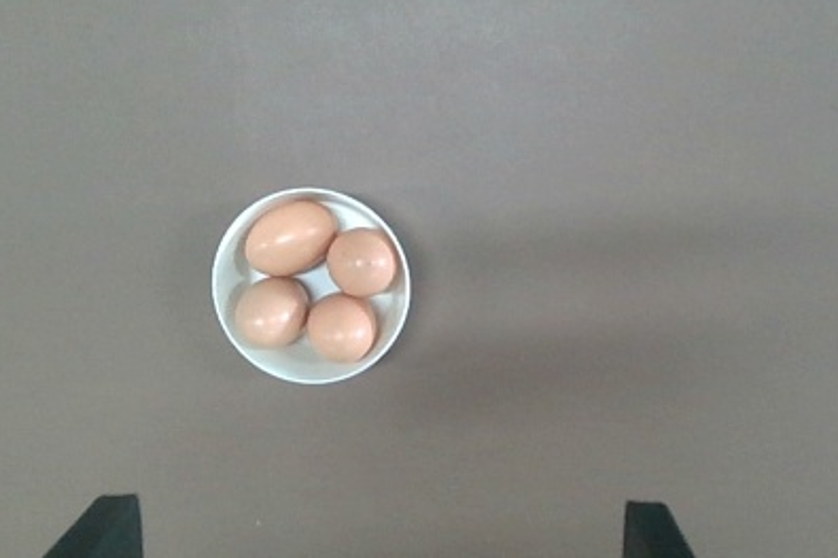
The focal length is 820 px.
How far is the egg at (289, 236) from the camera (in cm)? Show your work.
Real size: about 5.0 cm
Edge pixels: (271, 274), (308, 200)
Apparent size = sqrt((308 - 271)^2 + (274 - 200)^2) = 83 px
Distance = focal length * real size / apparent size = 820 * 5.0 / 83 = 49.4 cm
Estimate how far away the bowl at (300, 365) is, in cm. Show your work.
Real size: about 12.0 cm
Edge pixels: (213, 286), (410, 286)
Apparent size = 410 - 213 = 197 px
Distance = focal length * real size / apparent size = 820 * 12.0 / 197 = 49.9 cm
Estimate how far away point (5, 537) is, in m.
0.569
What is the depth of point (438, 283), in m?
0.534
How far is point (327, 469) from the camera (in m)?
0.554
